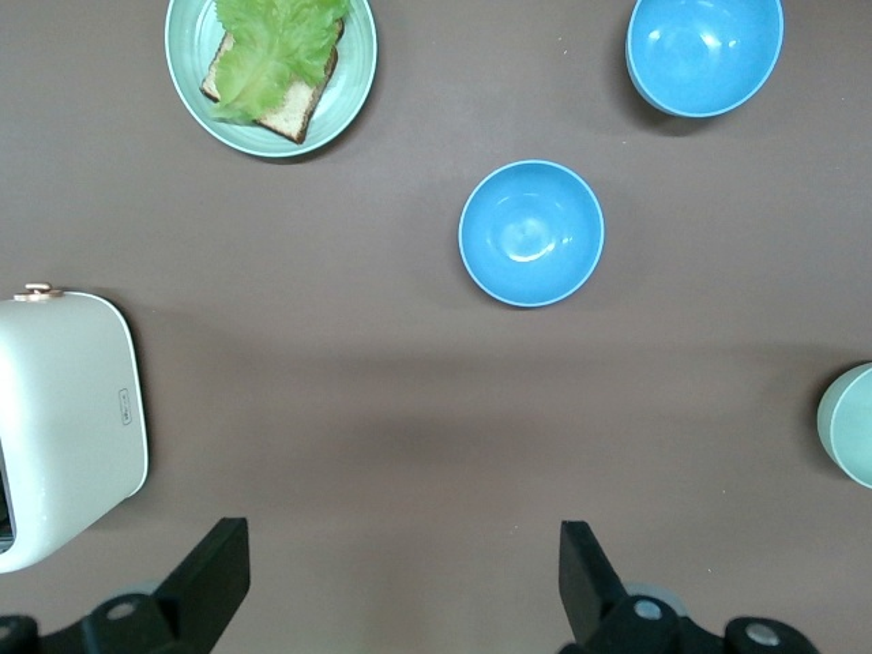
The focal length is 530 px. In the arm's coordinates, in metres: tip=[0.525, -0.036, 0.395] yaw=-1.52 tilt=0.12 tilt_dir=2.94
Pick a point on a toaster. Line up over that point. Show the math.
Toaster: pixel (74, 448)
Where the gripper would land: (441, 314)
Error right in the picture ≈ -0.320 m
Error up in the picture ≈ -0.093 m
Picture right, in the arm's axes = (cos(yaw), sin(yaw)) = (cos(-1.52), sin(-1.52)) = (0.051, -0.999)
Picture up, in the arm's axes = (-sin(yaw), cos(yaw)) = (0.999, 0.051)
Move = error right · picture right + error up · picture up = -0.320 · (0.051, -0.999) + (-0.093) · (0.999, 0.051) = (-0.109, 0.315) m
Target = tip + move = (0.525, -0.036) + (-0.109, 0.315) = (0.416, 0.279) m
Length of the move = √((-0.109)² + 0.315²) = 0.333 m
Lined up before the move (within 0.02 m)? 0.333 ≥ 0.02, so no
